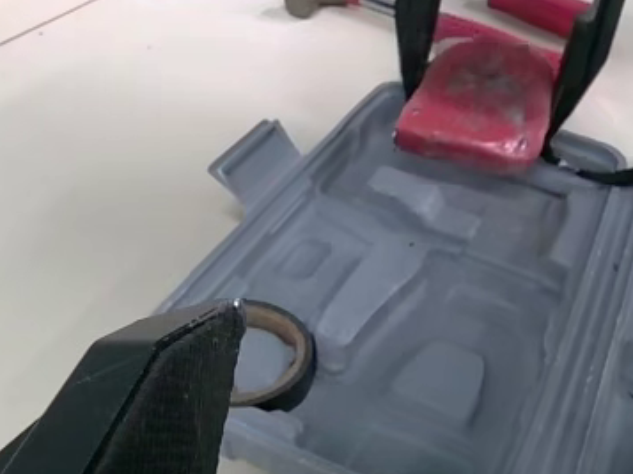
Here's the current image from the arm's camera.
Of point 119,336 and point 520,400, nearest the camera position is point 119,336.
The distance from point 41,441 to point 607,380 is 18.5 centimetres.
Point 117,31 sits 40.4 centimetres from the camera.
Point 247,2 lies at a distance from point 389,237 of about 22.9 centimetres.
Comparing point 247,2 and point 389,237, the more distant object is point 247,2.
